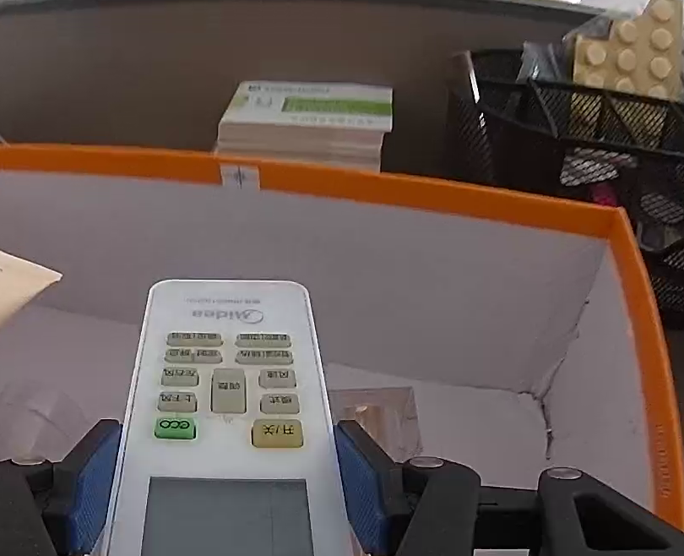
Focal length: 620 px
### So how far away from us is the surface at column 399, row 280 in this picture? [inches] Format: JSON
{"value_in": 9.9}

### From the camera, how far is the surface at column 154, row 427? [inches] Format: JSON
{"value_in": 5.3}

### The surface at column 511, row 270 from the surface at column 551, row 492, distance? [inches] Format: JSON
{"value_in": 6.3}

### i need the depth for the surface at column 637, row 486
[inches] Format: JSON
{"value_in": 6.1}

